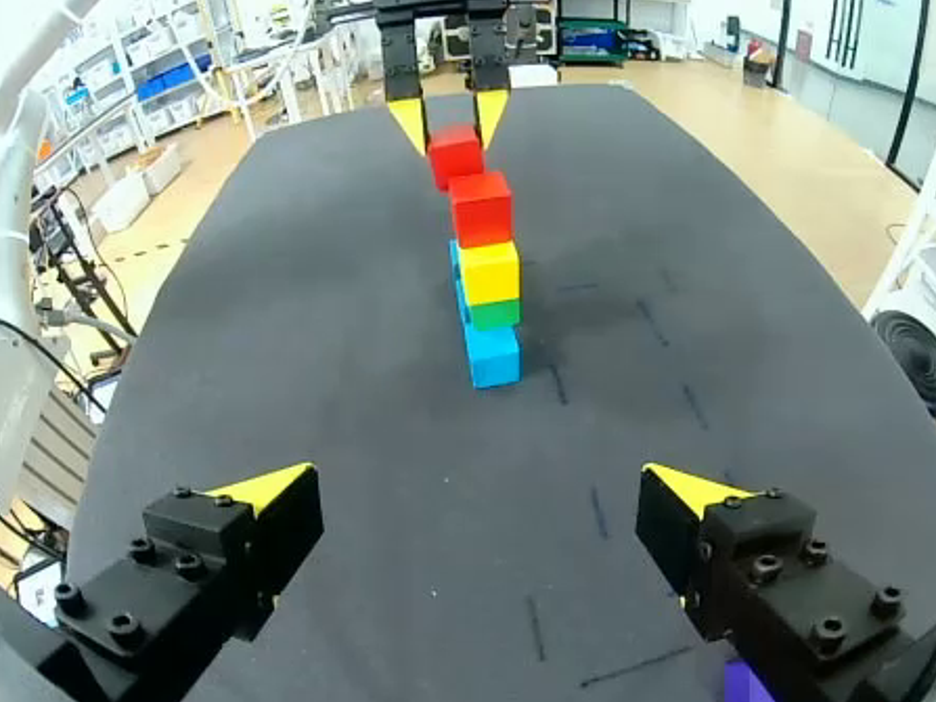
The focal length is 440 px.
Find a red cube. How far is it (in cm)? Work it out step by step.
Location: (478, 195)
Edge pixels: (477, 175), (487, 244)
Span in pixels = sqrt((487 - 477)**2 + (244 - 175)**2) = 70 px
True span ~ 3.8 cm
Distance from the camera = focal length * true span / span in pixels = 440 * 3.8 / 70 = 23.9 cm
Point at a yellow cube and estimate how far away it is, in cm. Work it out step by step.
Location: (488, 267)
Edge pixels: (486, 246), (496, 302)
Span in pixels = sqrt((496 - 486)**2 + (302 - 246)**2) = 57 px
True span ~ 3.2 cm
Distance from the camera = focal length * true span / span in pixels = 440 * 3.2 / 57 = 24.7 cm
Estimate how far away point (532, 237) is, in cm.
39.2
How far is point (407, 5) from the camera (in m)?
0.204
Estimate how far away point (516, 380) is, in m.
0.283
